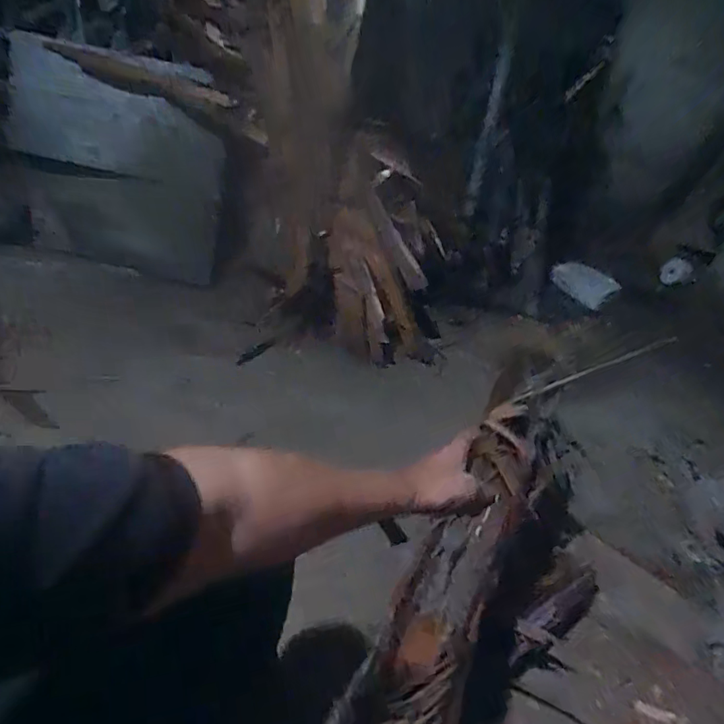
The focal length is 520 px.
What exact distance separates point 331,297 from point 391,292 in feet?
0.508

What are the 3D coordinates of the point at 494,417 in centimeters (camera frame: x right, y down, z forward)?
(16.3, 6.8, 64.1)

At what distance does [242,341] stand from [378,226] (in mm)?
453

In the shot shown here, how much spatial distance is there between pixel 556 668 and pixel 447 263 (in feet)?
4.274

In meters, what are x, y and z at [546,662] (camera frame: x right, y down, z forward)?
(0.289, 0.469, 0.809)

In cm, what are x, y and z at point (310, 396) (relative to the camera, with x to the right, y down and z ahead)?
(-14.0, 9.4, 140.4)

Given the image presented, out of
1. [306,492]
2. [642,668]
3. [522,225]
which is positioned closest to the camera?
[306,492]

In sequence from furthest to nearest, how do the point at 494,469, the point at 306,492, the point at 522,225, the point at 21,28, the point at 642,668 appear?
the point at 522,225 → the point at 21,28 → the point at 642,668 → the point at 494,469 → the point at 306,492

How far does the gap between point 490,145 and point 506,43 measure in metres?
0.274

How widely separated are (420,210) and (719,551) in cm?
111.4

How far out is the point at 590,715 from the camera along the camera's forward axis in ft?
2.479

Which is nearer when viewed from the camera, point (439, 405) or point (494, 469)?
point (494, 469)

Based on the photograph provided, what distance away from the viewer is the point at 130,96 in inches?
54.71

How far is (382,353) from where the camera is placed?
1359 mm

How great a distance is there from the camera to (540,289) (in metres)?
1.859

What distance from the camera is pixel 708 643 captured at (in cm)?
80.6

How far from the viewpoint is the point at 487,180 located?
1564mm

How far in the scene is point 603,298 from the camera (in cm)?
167.5

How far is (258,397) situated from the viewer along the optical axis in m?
1.386

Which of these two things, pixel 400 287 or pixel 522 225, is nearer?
pixel 400 287

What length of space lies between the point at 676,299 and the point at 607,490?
3.304 ft

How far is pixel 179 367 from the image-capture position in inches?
52.70

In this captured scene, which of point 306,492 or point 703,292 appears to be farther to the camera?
point 703,292
